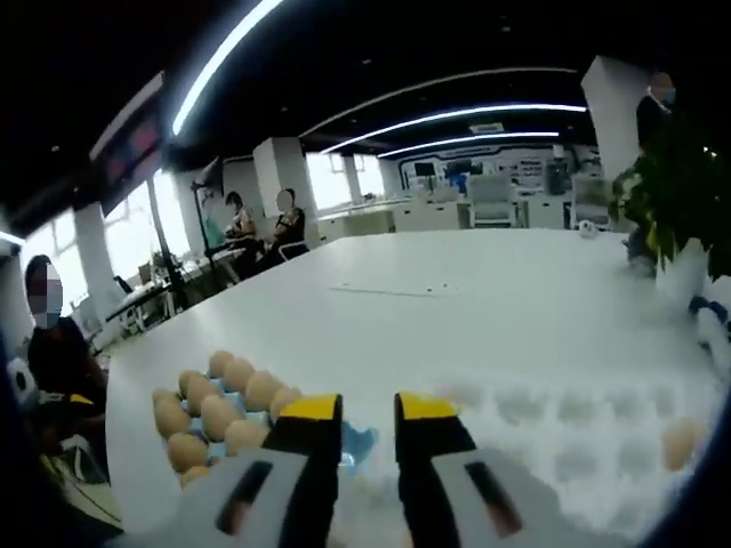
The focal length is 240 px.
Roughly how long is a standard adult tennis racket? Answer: A standard adult tennis racket is about 69 centimetres (27 inches) long.
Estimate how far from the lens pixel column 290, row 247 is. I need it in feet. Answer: About 7 ft
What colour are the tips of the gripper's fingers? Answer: Yellow and black
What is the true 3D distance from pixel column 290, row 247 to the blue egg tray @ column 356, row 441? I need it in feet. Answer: About 7 ft
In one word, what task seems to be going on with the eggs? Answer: Sorting
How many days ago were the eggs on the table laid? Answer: The photo can't show when the eggs were laid, so I can't tell.
